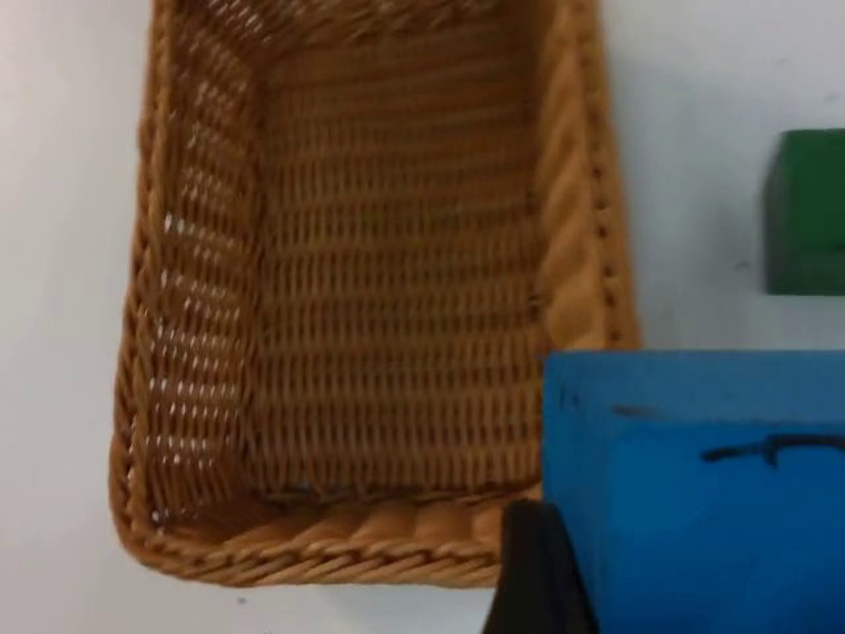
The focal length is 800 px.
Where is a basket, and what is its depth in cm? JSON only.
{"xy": [379, 221], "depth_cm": 37.1}
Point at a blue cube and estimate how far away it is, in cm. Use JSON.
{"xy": [693, 465], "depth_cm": 8.0}
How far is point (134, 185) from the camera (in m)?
0.415
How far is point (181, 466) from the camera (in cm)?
31.9
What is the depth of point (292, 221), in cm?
38.0
